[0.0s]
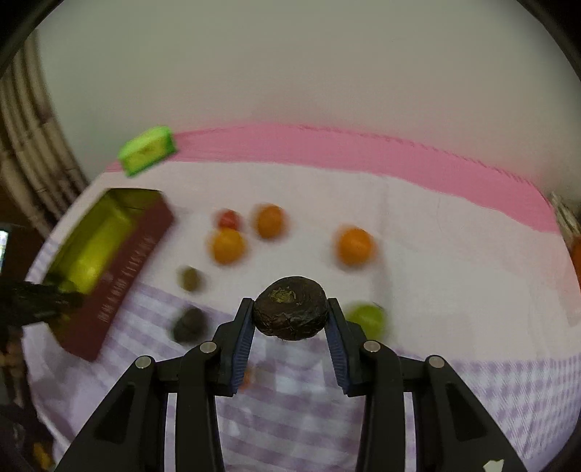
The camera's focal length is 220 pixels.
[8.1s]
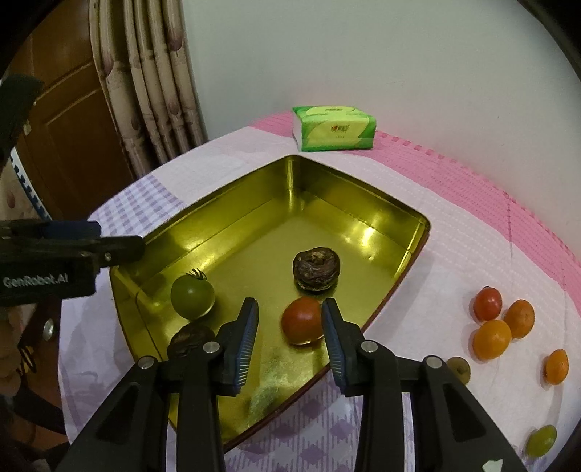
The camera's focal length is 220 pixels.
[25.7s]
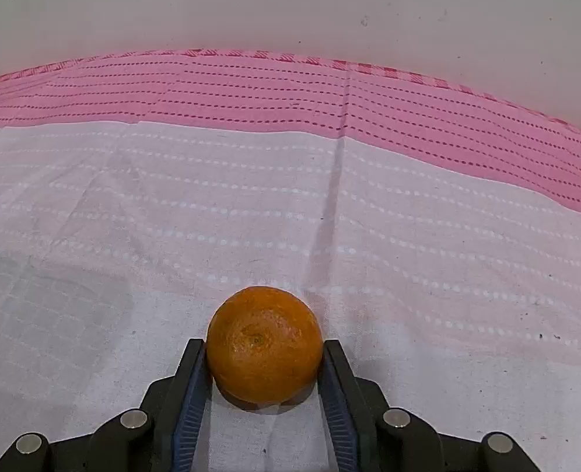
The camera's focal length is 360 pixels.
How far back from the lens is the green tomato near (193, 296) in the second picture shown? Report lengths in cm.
15.3 cm
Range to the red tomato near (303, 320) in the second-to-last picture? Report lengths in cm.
14.0 cm
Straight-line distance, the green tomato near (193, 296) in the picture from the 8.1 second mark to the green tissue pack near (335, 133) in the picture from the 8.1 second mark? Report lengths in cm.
31.8 cm
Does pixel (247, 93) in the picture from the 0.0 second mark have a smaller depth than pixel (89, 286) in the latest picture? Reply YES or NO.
NO
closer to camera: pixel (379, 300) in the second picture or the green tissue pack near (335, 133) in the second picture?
pixel (379, 300) in the second picture
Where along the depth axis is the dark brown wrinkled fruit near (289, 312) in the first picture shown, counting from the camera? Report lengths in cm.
9.8 cm
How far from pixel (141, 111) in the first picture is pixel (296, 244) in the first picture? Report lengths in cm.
63.0 cm
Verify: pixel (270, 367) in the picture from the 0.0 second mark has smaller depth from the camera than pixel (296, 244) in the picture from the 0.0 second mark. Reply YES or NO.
YES
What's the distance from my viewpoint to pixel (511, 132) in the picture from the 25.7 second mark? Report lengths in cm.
26.1 cm
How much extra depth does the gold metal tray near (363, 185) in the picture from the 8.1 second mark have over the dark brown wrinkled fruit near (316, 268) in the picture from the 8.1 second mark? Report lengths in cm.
2.9 cm
